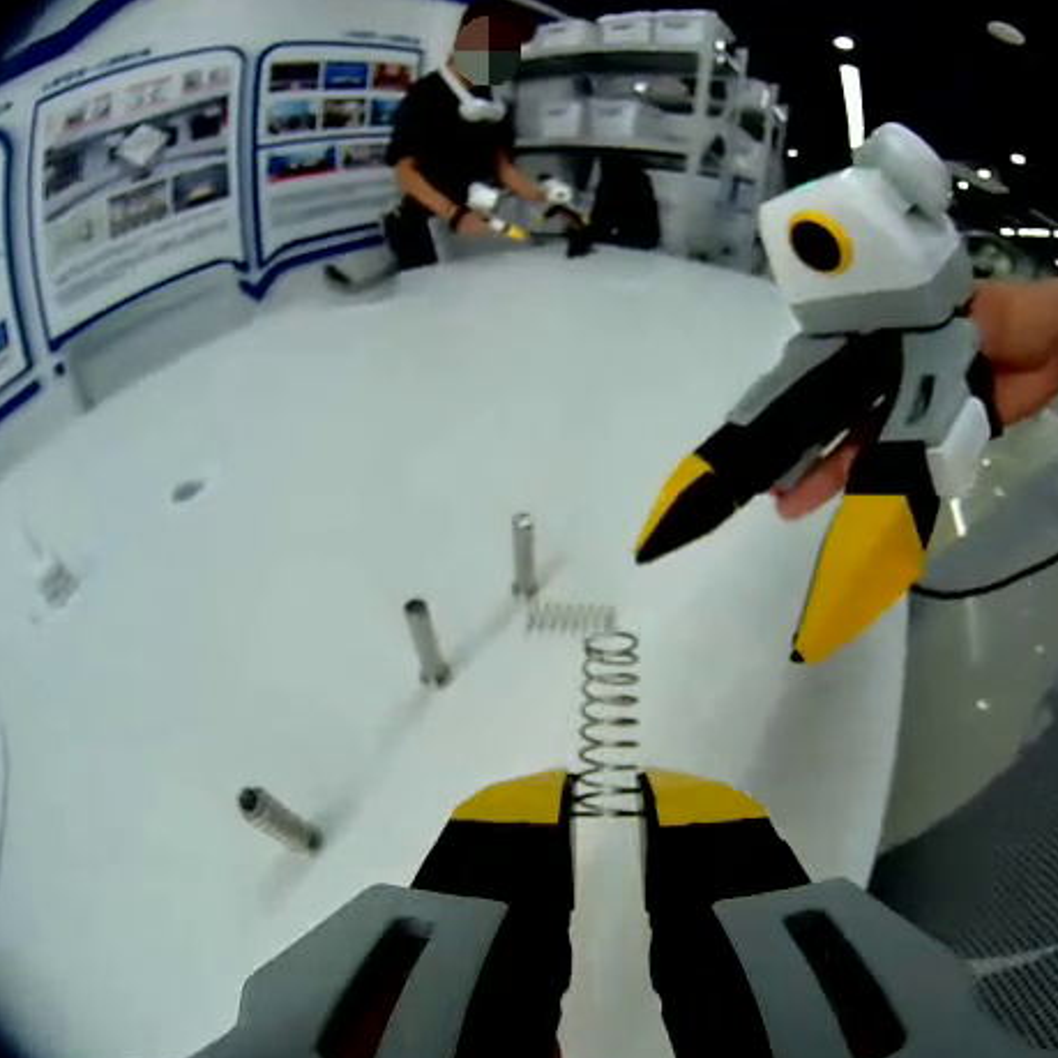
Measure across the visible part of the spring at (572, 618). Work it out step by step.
True size ≈ 5.2 cm
Edges: (526, 616), (613, 621)
Size in pixels = √((613 − 526)² + (621 − 616)²) = 87 px
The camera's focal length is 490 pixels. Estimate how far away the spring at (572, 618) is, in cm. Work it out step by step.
Distance = focal length × true size ÷ size in pixels = 490 × 5.2 ÷ 87 = 29.3 cm
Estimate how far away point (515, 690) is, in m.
0.247
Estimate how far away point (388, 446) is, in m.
0.415
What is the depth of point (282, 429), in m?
0.433
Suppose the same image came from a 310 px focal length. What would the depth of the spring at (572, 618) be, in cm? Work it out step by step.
Distance = focal length × true size ÷ size in pixels = 310 × 5.2 ÷ 87 = 18.5 cm
